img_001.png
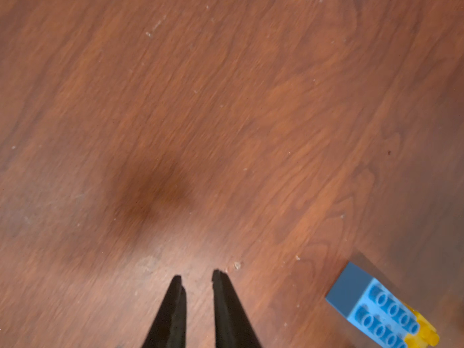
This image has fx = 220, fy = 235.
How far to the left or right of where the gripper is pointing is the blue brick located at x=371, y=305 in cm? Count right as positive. 11.2
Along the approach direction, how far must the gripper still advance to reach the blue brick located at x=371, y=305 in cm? 2.7
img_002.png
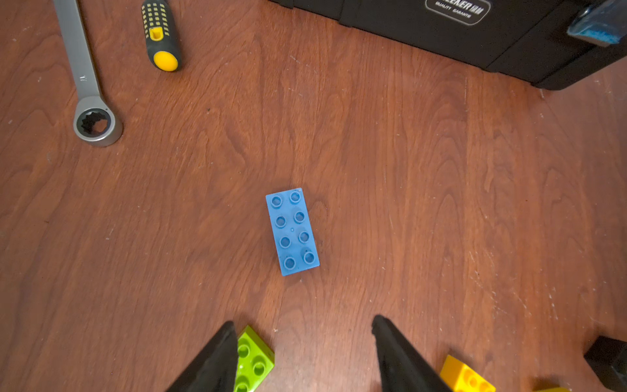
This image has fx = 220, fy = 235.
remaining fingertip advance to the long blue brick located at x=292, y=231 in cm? 8.6
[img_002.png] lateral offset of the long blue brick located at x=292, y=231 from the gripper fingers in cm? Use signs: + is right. -1.5
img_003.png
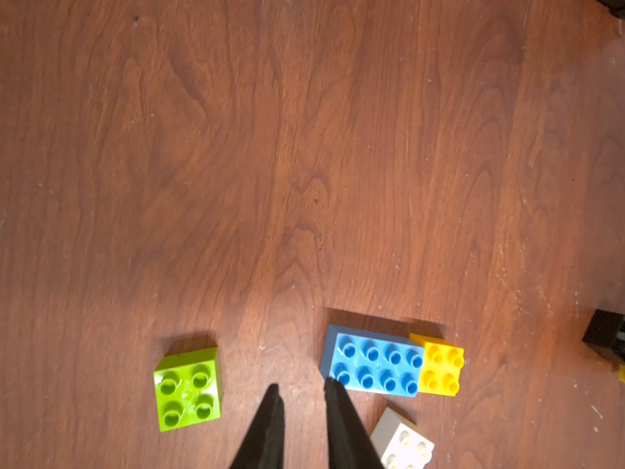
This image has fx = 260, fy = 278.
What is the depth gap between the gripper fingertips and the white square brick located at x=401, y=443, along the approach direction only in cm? 3.3
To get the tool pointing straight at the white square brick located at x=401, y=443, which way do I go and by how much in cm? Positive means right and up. [6.0, -9.9]
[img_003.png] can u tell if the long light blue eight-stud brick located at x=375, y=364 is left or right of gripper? right
